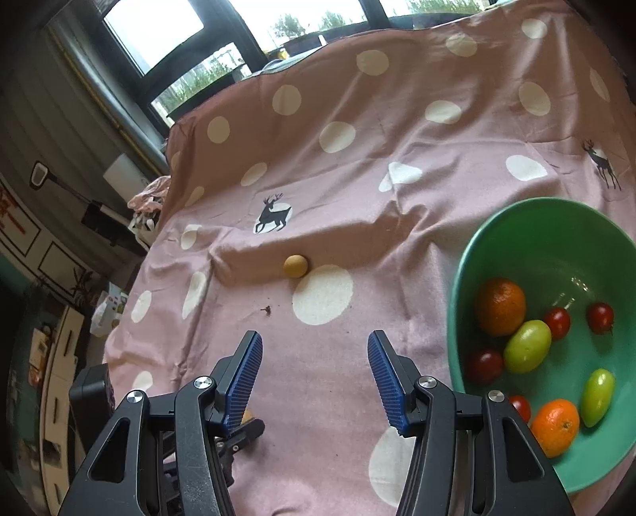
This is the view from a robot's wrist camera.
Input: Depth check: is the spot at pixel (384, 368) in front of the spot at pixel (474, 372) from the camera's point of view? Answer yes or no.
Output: yes
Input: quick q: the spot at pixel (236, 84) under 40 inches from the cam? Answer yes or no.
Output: yes
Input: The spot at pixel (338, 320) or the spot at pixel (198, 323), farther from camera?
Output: the spot at pixel (198, 323)
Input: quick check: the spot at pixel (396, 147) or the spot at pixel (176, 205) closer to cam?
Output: the spot at pixel (396, 147)
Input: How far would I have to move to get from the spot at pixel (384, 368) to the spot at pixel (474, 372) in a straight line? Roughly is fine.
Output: about 4 inches
